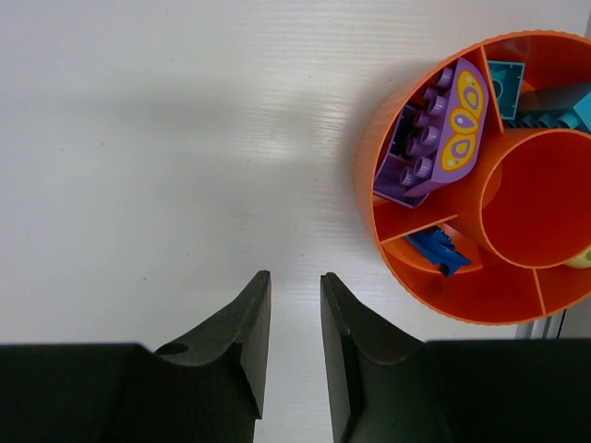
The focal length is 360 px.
1. How far are the surface at 454,73 and the surface at 135,338 from each other?
30.4 centimeters
2. Distance between the surface at 215,208 and the surface at 280,212 please
4.9 centimeters
3. Camera-to-surface at 454,73 range?
17.1 centimeters
4. Depth estimate for the surface at 43,173, please.
27.0 centimeters
5. Determine the distance from the surface at 405,46 to the surface at 43,173.
27.9 centimeters
6. what is distance of the surface at 135,338 to the camera
30.6 centimeters
